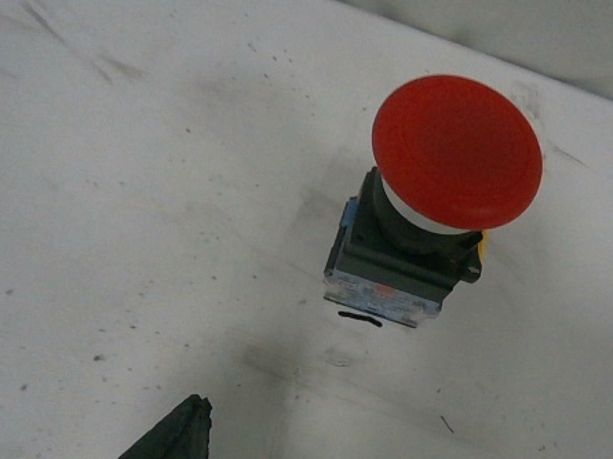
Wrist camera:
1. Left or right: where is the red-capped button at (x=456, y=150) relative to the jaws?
Right for the red-capped button at (x=456, y=150).
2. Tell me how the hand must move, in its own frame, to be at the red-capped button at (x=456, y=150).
Shift 1.1 cm to the right, 3.5 cm up and 3.6 cm forward.
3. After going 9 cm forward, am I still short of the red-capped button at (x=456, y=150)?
nope
